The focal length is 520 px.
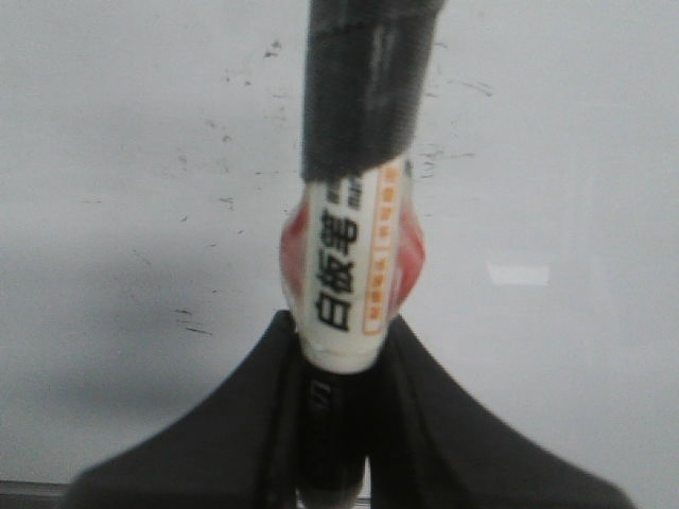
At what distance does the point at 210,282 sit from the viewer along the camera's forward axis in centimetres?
24.4

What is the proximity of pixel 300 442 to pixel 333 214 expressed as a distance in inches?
1.73

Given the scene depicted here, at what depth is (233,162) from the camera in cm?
21.0

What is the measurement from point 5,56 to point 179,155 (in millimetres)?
67

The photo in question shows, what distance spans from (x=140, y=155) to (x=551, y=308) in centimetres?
19.9

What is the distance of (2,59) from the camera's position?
0.187 metres

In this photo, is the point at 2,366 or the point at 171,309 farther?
the point at 2,366

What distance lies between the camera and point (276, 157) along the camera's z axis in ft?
0.682

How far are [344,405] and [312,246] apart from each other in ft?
0.095

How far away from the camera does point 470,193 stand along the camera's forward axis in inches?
8.57

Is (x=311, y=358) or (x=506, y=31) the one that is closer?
(x=311, y=358)

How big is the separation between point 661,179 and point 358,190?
190mm

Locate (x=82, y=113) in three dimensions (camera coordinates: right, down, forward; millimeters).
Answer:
(-98, -44, 198)

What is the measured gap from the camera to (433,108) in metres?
0.198

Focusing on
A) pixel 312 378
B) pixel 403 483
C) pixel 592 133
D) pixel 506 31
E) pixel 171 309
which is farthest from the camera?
pixel 171 309

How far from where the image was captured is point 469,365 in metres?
0.279

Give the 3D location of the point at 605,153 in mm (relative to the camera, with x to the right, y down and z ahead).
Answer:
(105, -31, 208)

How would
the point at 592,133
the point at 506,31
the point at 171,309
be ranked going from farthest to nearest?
the point at 171,309, the point at 592,133, the point at 506,31

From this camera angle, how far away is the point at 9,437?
1.078 ft

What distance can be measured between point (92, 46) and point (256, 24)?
59mm

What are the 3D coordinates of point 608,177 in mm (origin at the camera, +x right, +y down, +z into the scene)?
(109, -22, 214)

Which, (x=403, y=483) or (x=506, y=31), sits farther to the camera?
(x=506, y=31)

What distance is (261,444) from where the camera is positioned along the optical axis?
61mm
